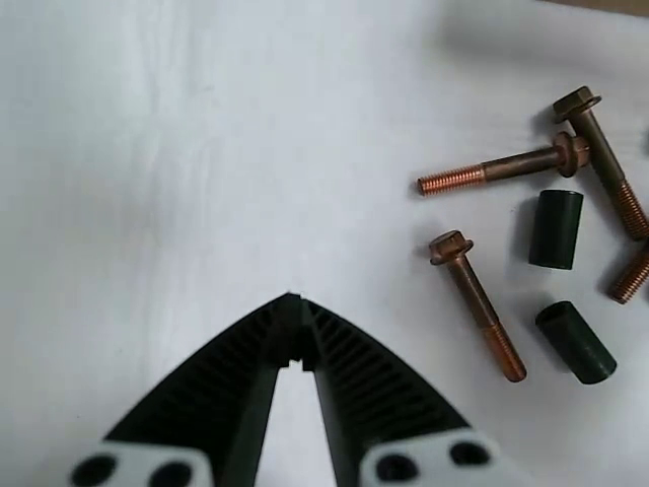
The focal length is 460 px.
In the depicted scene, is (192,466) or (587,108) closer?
(192,466)

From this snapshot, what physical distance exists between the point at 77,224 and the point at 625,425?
273 mm

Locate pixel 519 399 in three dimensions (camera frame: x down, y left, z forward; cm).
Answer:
(7.2, -9.0, 21.2)

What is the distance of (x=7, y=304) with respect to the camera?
0.220 metres

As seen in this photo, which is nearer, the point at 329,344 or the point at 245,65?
the point at 329,344

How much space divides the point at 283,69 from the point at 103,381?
6.73 inches

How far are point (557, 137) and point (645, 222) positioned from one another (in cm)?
5.5

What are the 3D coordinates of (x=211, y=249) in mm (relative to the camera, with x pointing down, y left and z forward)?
(3, 54, 218)

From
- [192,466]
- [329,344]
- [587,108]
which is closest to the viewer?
[192,466]

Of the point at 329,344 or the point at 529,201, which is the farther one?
the point at 529,201

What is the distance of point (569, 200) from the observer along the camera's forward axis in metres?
0.198

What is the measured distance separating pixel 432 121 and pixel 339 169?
1.95 inches

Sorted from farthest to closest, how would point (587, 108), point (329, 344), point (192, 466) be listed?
point (587, 108) > point (329, 344) > point (192, 466)

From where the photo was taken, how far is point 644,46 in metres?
0.215

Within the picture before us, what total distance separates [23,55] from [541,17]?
250 mm

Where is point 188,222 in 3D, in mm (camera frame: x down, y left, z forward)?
(-10, 65, 219)

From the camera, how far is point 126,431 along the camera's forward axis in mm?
82

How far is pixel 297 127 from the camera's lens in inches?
8.60

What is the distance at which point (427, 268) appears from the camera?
0.215m

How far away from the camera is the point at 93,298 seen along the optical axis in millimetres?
219

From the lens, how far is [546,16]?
21.6 cm

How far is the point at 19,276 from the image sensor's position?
0.220 meters

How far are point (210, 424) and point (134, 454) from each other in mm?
14
